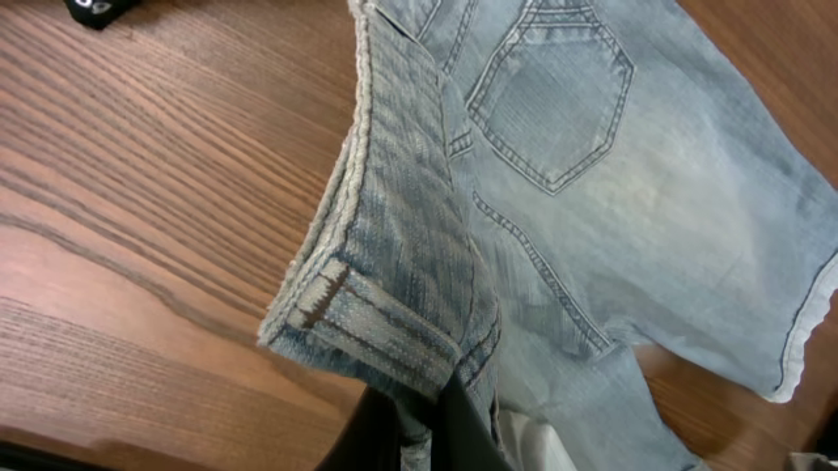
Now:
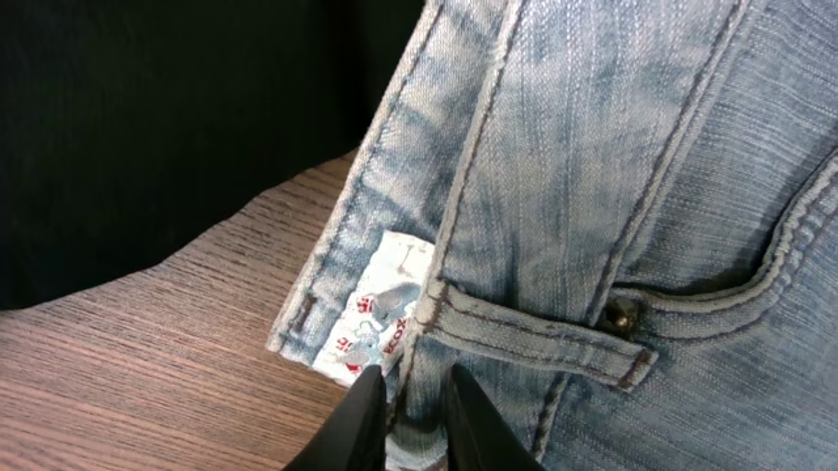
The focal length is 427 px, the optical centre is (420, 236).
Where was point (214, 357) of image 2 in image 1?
[284, 51]
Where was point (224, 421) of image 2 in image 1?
[283, 91]
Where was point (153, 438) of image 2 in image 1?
[240, 96]
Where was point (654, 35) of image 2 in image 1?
out of view
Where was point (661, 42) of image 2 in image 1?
out of view
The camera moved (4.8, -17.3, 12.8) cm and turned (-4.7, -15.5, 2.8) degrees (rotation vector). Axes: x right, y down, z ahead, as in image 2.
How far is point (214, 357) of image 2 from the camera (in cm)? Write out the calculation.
Same point in image 1: (284, 51)
Lens distortion: small
Corrected for the turn = (284, 51) rotated by (4.7, 15.5, -2.8) degrees = (392, 22)
Parallax in y = 22 - 357 = -335 px
Pixels from centre = 22 - 236 = -214 px
Depth = (focal length · move down - pixels from centre · move ahead) / parallax = (427 · (-17.3) - (-214) · 12.8) / (-335) = (-7387.1 - (-2739.2)) / (-335) = -4647.9 / (-335) = 13.9 cm
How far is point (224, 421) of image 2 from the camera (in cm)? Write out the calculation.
Same point in image 1: (283, 91)
Lens distortion: small
Corrected for the turn = (283, 91) rotated by (4.7, 15.5, -2.8) degrees = (393, 63)
Parallax in y = 63 - 421 = -358 px
Pixels from centre = 63 - 236 = -173 px
Depth = (focal length · move down - pixels from centre · move ahead) / parallax = (427 · (-17.3) - (-173) · 12.8) / (-358) = (-7387.1 - (-2214.4)) / (-358) = -5172.7 / (-358) = 14.4 cm
